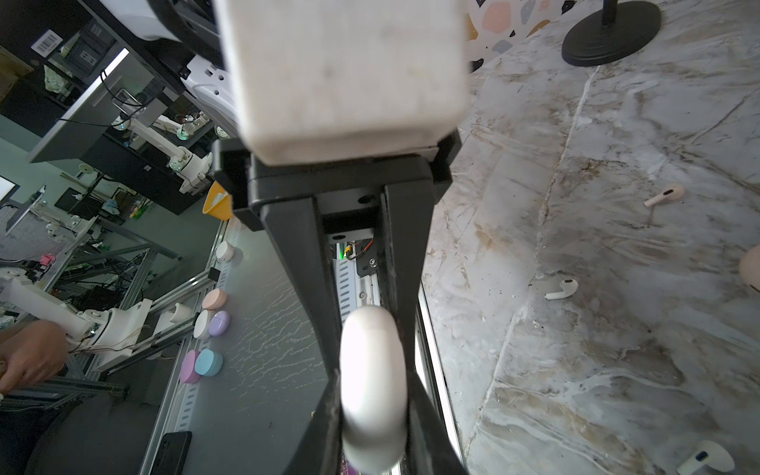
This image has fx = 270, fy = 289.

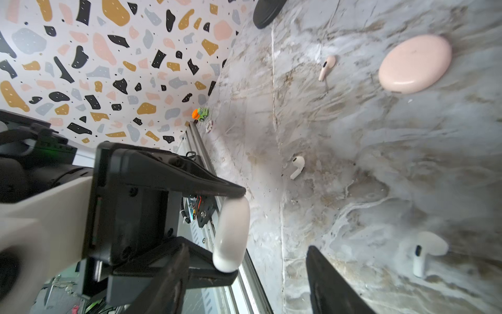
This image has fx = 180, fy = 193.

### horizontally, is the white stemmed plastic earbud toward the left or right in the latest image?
Right

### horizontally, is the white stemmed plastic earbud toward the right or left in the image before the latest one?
Right

